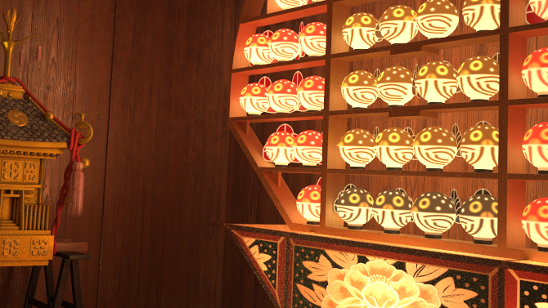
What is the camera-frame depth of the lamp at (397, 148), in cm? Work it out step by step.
Edge pixels: (394, 127), (394, 169)
Real size across the view ≈ 14.8 cm
Apparent size = 169 − 127 = 42 px
Focal length ≈ 720 px
Distance from the camera = focal length × real size / apparent size = 720 × 14.8 / 42 = 253.7 cm
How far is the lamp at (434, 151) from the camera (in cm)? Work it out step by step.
Edge pixels: (413, 146), (458, 146)
Real size across the view ≈ 15.3 cm
Apparent size = 458 − 413 = 45 px
Distance from the camera = focal length × real size / apparent size = 720 × 15.3 / 45 = 244.8 cm
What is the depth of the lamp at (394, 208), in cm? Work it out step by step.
Edge pixels: (398, 187), (398, 233)
Real size across the view ≈ 16.0 cm
Apparent size = 233 − 187 = 46 px
Distance from the camera = focal length × real size / apparent size = 720 × 16.0 / 46 = 250.4 cm
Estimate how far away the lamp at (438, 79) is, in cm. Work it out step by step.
Edge pixels: (414, 80), (457, 80)
Real size across the view ≈ 14.6 cm
Apparent size = 457 − 414 = 43 px
Distance from the camera = focal length × real size / apparent size = 720 × 14.6 / 43 = 244.5 cm
